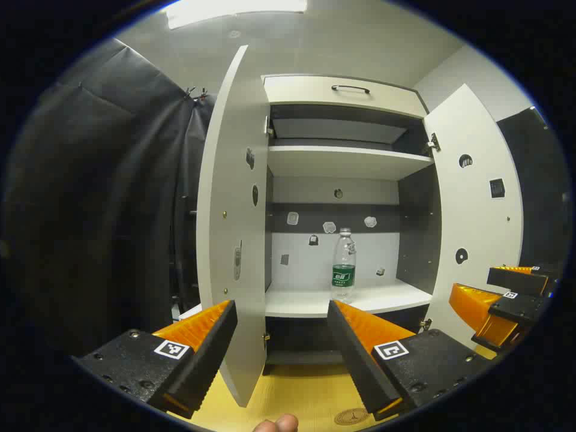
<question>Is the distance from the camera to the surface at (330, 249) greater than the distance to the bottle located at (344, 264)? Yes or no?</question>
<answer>yes</answer>
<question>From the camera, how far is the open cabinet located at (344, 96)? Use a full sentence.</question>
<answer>The depth of the open cabinet located at (344, 96) is 0.415 meters.</answer>
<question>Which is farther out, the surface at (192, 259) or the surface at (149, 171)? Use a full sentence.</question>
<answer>Looking at the surface at (192, 259) and the surface at (149, 171), the one further back is the surface at (192, 259).</answer>
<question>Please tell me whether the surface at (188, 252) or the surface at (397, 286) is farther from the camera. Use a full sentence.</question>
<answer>Of the surface at (188, 252) and the surface at (397, 286), the one farther from the camera is the surface at (188, 252).</answer>
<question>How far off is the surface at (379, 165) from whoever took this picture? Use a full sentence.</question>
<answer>The surface at (379, 165) lies at roughly 0.517 meters from the camera.</answer>
